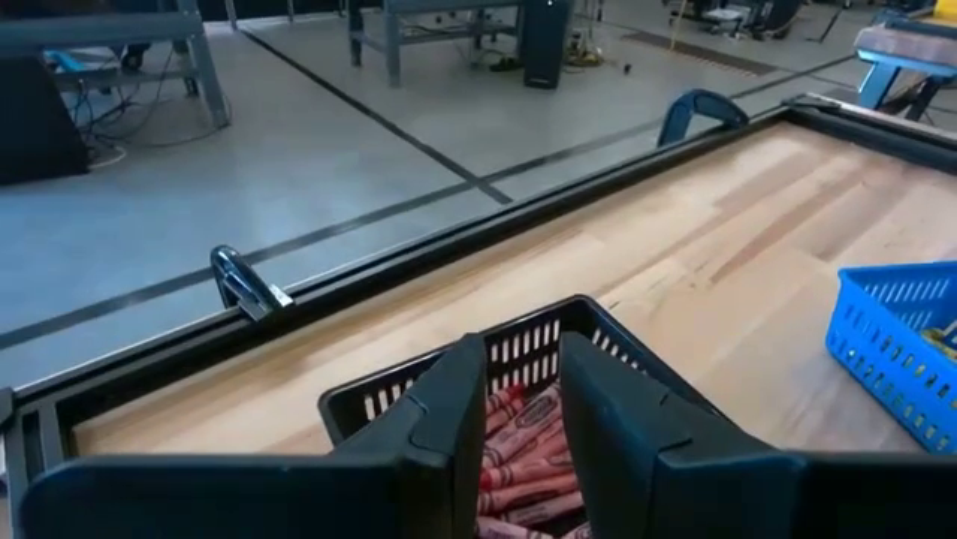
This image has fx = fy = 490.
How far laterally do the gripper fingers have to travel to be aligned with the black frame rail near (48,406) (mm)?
left 229

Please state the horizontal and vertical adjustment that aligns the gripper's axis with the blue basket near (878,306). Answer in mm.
right 216, down 55

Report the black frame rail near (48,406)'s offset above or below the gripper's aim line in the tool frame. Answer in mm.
down 90

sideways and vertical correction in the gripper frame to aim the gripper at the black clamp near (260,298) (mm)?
left 144, down 58

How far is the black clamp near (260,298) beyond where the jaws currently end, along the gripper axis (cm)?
17.2

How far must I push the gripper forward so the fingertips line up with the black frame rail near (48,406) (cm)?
10.7

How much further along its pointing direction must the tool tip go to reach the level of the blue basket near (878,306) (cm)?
15.5

